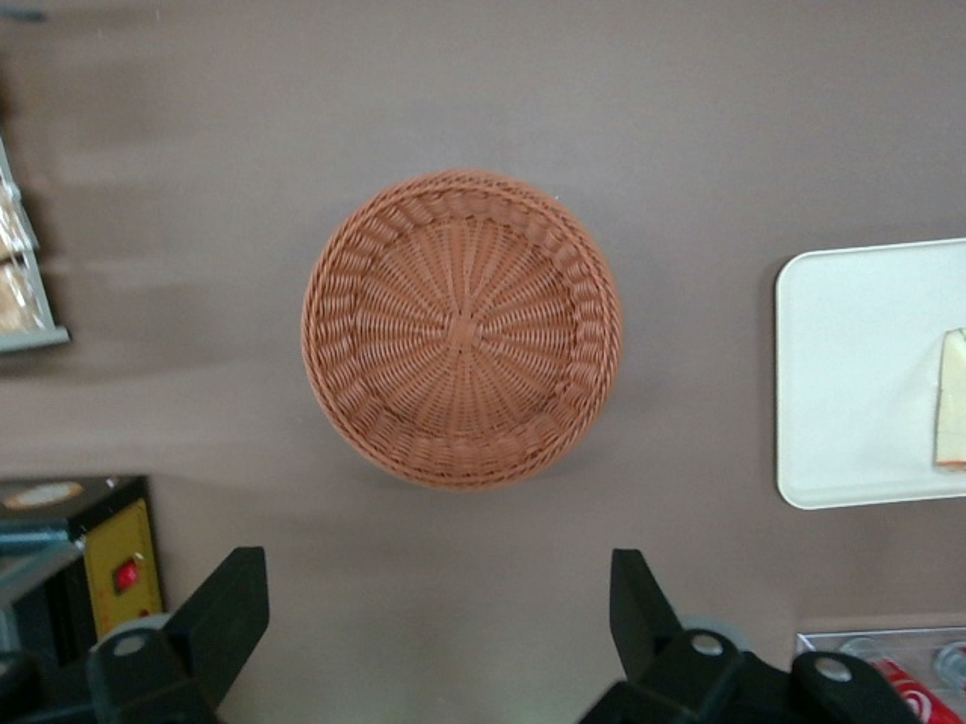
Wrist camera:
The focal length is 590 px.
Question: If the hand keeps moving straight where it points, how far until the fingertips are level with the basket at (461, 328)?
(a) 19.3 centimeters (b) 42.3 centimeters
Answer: b

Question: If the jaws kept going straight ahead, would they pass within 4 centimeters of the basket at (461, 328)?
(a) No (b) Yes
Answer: b

